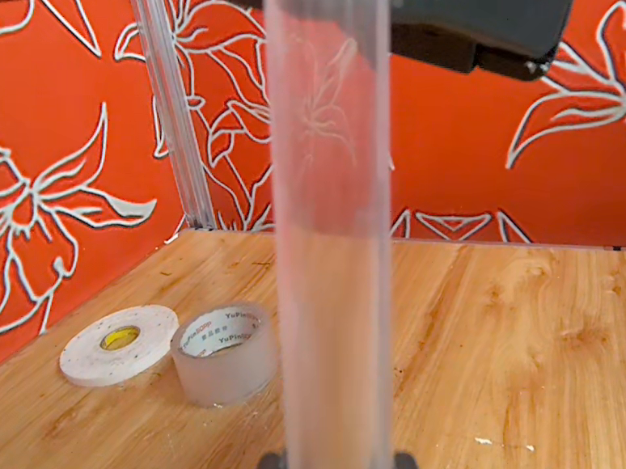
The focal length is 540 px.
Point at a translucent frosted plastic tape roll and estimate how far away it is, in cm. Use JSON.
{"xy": [224, 369], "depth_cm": 48.4}
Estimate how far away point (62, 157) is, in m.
0.721
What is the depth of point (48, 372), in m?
0.577
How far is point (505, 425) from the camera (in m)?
0.417
